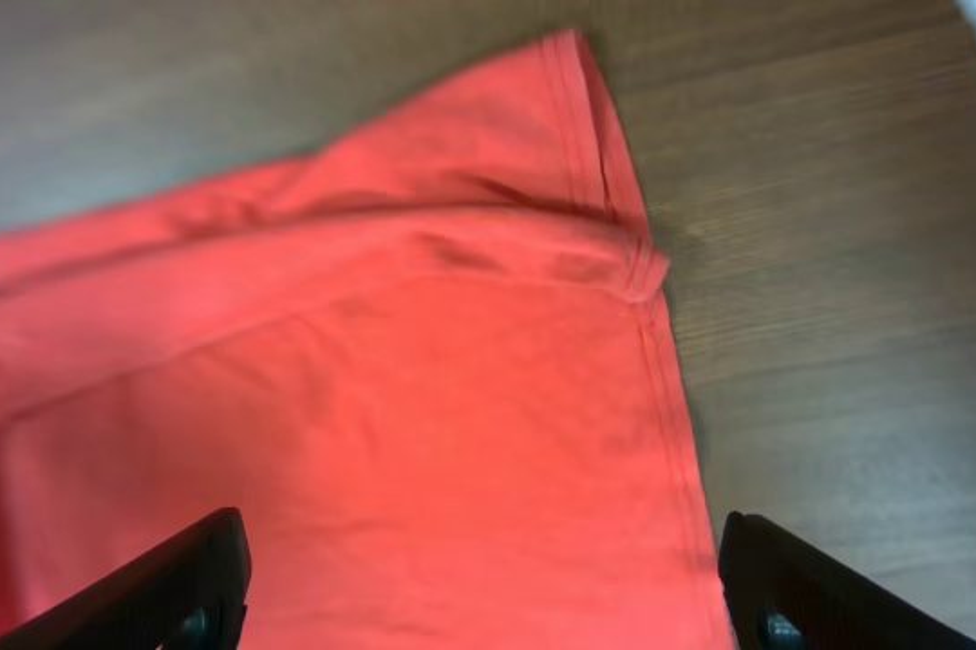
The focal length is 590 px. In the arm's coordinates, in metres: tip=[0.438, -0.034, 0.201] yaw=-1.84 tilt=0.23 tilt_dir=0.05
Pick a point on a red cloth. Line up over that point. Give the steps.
Red cloth: at (335, 342)
Going straight down, the gripper lands at: (529, 308)
Offset right in the image ~ -0.102 m
Offset up in the image ~ -0.021 m
Image right, in the arm's axes = (cos(yaw), sin(yaw)) = (cos(-1.84), sin(-1.84)) = (-0.266, -0.964)
Image up, in the arm's axes = (-sin(yaw), cos(yaw)) = (0.964, -0.266)
Move = offset right * image right + offset up * image up = -0.102 * (-0.266, -0.964) + (-0.021) * (0.964, -0.266) = (0.007, 0.104) m
Goal = tip + move = (0.438, -0.034) + (0.007, 0.104) = (0.445, 0.070) m
Length of the move = sqrt(0.007**2 + 0.104**2) = 0.104 m
Lined up to begin with (within 0.02 m)? 0.104 >= 0.02, so no
